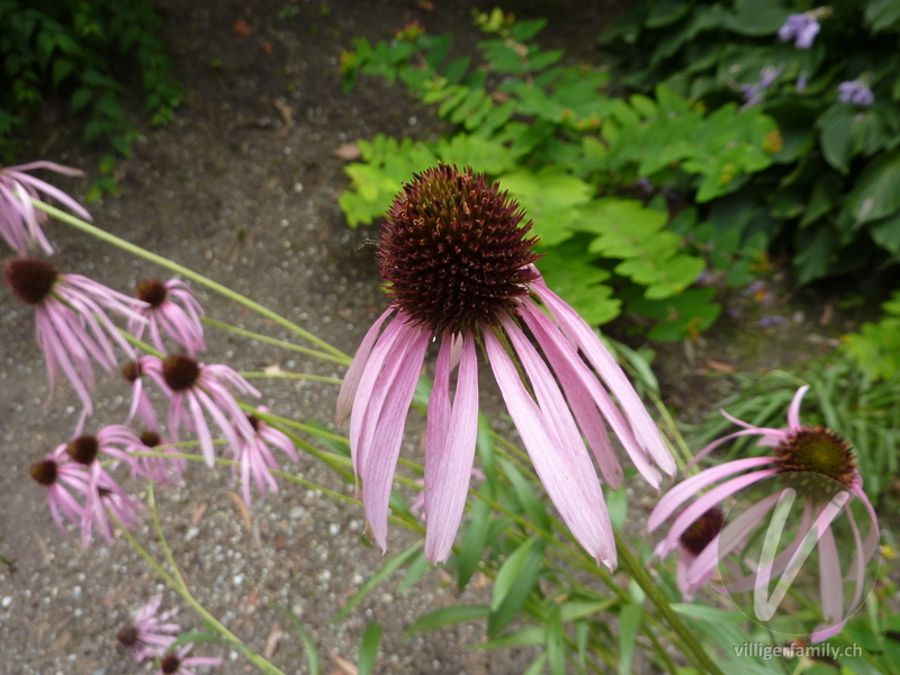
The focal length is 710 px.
Would a 2 centimetres slot accommodate the thin drooping petal at (556,466) widthwise? (Y/N)
=> Y
Looking at the picture, what's the actual width of the dark brown spiky cone at (456,252)? Use cm. Roughly is fine. Write numbers in words.
=> three centimetres
How long is the pink coneflower at (486,307) physically? Use cm. Roughly is fine. Write numbers in words.
=> eight centimetres
Nearer to camera: the pink coneflower at (486,307), or the thin drooping petal at (556,466)?
=> the thin drooping petal
